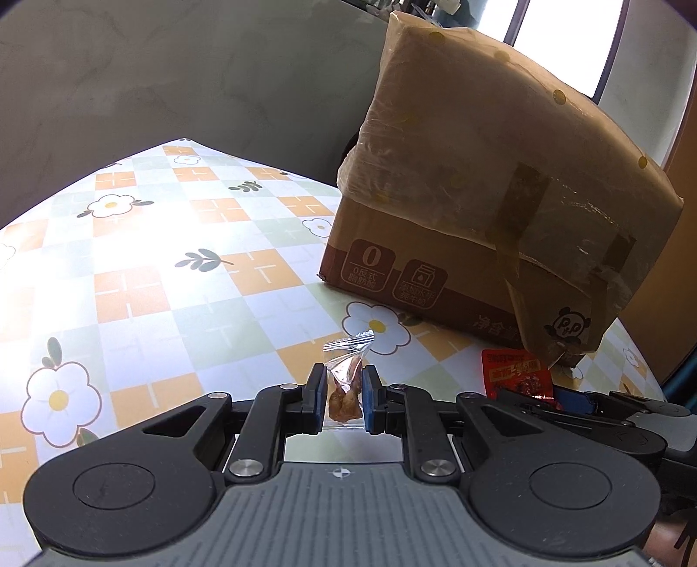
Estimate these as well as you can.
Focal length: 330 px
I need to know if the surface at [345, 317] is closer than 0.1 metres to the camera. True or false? False
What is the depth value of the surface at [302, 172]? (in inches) About 53 inches
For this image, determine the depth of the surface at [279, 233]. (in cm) About 33 centimetres
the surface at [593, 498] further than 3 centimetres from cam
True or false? True
